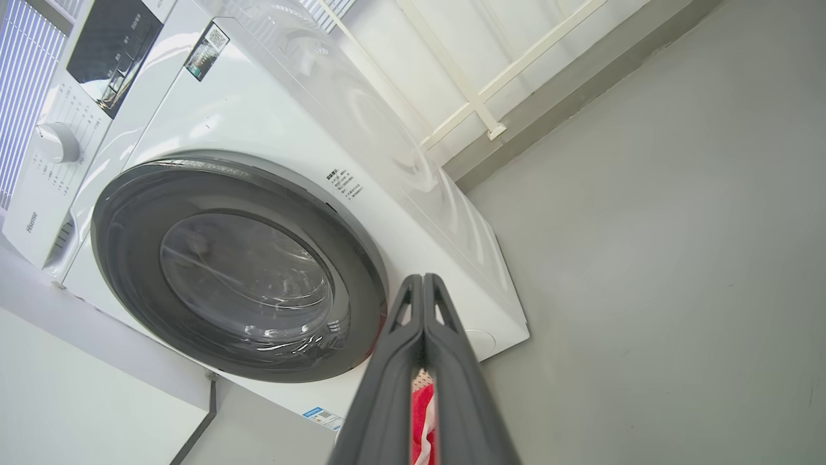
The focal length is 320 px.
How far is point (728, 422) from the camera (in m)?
0.337
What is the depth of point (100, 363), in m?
1.368
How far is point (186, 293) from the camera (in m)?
0.576
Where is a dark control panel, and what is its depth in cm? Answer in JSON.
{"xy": [113, 52], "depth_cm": 37.2}
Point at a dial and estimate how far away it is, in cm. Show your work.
Location: (58, 141)
Opposite edges: (55, 122), (60, 162)
Size in the image = sqrt((60 - 55)^2 + (162 - 122)^2) = 40 px
Actual size ≈ 5.6 cm
Distance from the camera = focal length * actual size / size in the image = 320 * 5.6 / 40 = 44.8 cm
